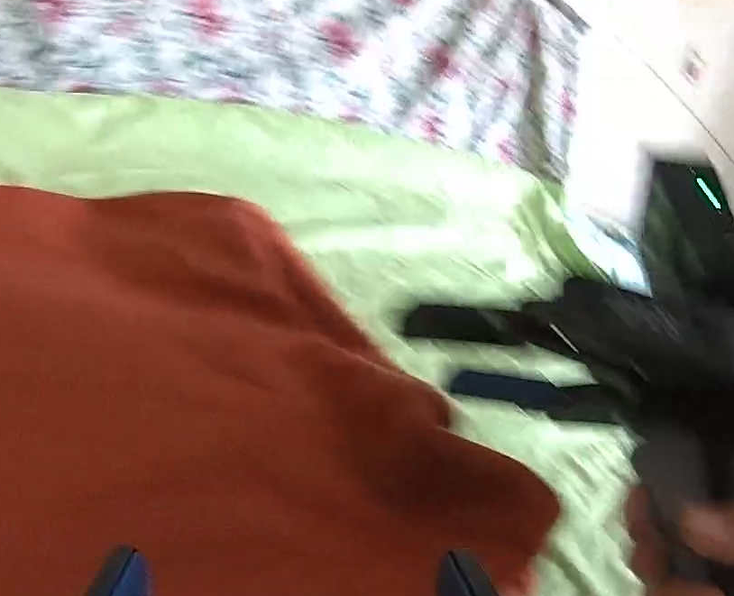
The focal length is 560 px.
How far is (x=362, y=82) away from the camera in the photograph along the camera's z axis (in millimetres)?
595

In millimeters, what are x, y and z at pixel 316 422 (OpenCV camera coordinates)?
(-22, 54, 236)

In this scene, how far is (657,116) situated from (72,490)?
1490mm

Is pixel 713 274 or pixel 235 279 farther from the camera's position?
pixel 235 279

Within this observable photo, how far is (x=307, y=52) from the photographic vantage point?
0.542 meters

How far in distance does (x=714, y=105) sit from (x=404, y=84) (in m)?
1.285

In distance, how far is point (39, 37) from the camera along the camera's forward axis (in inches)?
14.90

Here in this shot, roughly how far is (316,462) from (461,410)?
13.3 centimetres

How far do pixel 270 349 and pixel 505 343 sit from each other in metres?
0.112

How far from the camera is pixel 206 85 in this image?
49.7cm

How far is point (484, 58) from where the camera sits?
0.677 meters

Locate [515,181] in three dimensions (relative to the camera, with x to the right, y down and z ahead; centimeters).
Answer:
(20.2, -16.3, 73.2)

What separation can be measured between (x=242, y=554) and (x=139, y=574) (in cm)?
9.6

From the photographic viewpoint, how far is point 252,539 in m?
0.189

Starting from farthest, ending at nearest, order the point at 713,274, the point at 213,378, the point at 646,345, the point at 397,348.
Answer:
the point at 397,348
the point at 213,378
the point at 713,274
the point at 646,345

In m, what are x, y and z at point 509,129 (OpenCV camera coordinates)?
(0.205, -0.245, 0.755)

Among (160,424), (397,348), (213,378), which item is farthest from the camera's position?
(397,348)

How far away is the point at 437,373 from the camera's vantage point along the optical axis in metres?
0.355

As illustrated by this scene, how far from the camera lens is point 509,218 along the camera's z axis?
67.9 centimetres

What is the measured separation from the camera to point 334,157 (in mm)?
540

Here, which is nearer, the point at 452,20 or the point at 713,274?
the point at 713,274

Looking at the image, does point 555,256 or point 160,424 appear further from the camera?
point 555,256

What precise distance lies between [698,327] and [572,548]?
0.163m
